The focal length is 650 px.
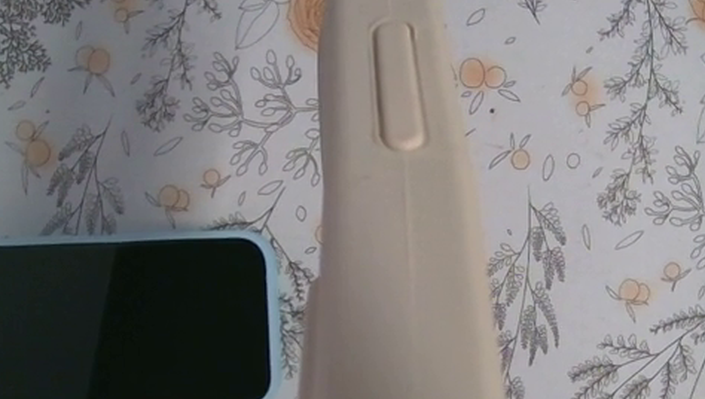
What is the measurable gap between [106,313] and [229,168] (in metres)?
0.08

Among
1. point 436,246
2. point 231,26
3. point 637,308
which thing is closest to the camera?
point 436,246

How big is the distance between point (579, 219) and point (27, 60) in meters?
0.25

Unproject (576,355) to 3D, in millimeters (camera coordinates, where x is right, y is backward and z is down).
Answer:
(97, -268, 67)

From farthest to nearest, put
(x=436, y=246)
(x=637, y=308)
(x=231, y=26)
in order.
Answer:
(x=231, y=26)
(x=637, y=308)
(x=436, y=246)

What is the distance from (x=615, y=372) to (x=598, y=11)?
15.6 centimetres

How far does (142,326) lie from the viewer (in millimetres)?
271

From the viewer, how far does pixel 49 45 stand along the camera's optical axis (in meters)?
0.29

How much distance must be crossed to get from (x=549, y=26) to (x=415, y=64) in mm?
242

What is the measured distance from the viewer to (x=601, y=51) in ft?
0.91

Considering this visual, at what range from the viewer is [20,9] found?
0.29 metres

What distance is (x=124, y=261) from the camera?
27.4 cm

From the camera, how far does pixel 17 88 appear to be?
293mm

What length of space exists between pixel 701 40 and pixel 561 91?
65 millimetres

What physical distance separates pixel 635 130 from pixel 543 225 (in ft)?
0.19

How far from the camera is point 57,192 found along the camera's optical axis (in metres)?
0.29

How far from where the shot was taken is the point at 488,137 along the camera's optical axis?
0.909 feet

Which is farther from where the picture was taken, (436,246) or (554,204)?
(554,204)

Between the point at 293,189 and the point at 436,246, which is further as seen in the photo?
the point at 293,189

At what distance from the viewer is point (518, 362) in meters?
0.27

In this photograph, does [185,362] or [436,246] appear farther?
[185,362]

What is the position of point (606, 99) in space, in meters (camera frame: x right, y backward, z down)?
(0.110, -0.274, -0.043)

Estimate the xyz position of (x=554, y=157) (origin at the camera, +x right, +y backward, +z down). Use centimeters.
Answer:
(8.7, -27.4, -1.8)
